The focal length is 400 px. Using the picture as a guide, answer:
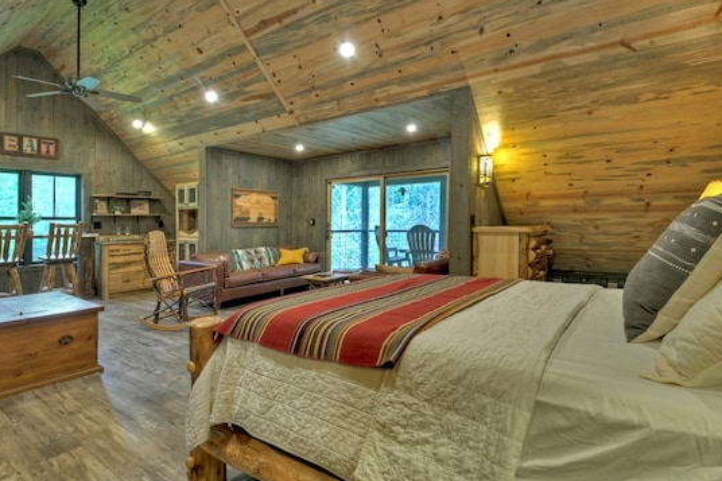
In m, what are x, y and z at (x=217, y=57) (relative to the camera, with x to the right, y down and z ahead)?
(-1.62, -2.08, 4.49)

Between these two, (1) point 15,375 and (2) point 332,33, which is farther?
(2) point 332,33

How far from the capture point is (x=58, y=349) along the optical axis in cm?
302

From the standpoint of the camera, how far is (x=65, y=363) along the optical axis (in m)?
3.06

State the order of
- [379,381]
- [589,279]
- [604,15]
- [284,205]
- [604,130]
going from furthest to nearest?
[284,205]
[589,279]
[604,130]
[604,15]
[379,381]

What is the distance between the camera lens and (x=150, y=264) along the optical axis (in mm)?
4430

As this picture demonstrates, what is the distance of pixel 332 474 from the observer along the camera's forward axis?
1.46m

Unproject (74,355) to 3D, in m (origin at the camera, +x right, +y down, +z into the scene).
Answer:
(-2.19, 0.88, 3.10)

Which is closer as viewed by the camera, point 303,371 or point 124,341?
point 303,371

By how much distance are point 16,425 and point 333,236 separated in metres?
5.11

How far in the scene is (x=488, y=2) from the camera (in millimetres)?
2929

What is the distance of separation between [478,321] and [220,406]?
3.65 feet

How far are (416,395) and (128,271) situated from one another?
672 centimetres

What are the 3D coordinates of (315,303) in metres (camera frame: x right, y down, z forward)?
(-0.20, 0.28, 1.77)

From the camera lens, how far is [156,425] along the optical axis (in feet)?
7.81

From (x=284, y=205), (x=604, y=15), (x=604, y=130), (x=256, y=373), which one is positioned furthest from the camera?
(x=284, y=205)

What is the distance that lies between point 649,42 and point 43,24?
6.99 m

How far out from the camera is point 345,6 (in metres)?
3.39

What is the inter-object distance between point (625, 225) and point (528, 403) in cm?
389

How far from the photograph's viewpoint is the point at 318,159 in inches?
282

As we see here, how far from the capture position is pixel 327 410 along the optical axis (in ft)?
4.64

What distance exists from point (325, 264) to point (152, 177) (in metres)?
3.78
